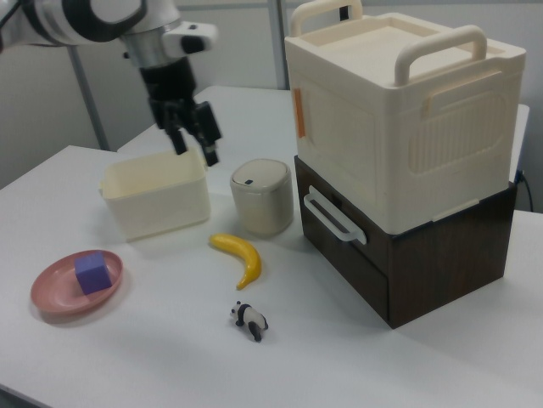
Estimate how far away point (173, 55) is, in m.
0.718
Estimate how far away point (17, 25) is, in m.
0.666
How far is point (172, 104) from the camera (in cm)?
78.5
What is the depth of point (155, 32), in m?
0.698
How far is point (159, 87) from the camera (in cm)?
74.3
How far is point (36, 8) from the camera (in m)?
0.638
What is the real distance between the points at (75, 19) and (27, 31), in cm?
10.8
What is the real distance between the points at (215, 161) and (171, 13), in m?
0.221
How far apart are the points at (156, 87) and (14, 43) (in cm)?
18.8
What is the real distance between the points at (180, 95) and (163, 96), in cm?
2.4
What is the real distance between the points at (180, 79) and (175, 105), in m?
0.049
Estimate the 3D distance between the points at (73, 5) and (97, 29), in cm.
3.6
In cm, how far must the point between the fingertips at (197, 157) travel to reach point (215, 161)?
5.5
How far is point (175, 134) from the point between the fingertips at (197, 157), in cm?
5.6
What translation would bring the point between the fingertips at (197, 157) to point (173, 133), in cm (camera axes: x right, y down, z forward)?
-4.1, -4.0, 1.1
